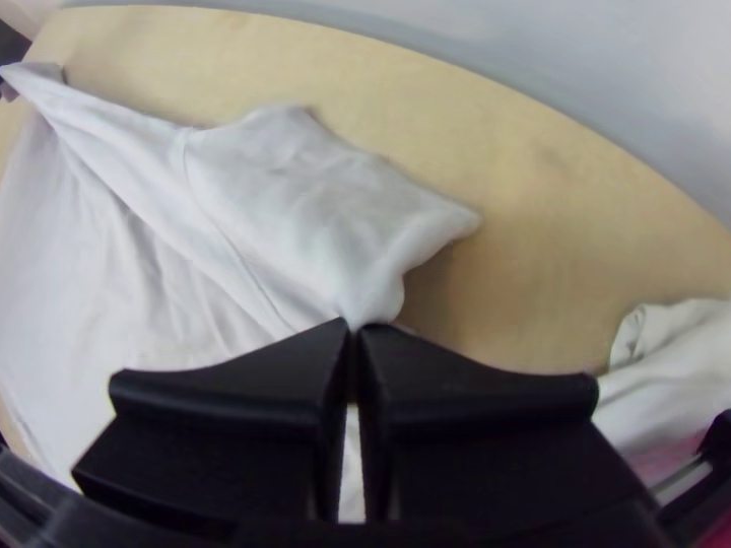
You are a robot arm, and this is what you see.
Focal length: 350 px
camera range to the point at (95,86): 268 mm
straight-line distance the point at (528,128) to the point at (237,88): 226 mm
closer: the point at (142,162) or the point at (125,54): The point at (142,162)
the point at (391,46) distance from viewpoint: 225 mm
Euclidean the point at (646,202)–the point at (391,46): 230 mm
camera-to-point at (237,88) distance: 239 mm
depth reading for the point at (528,128): 209 mm
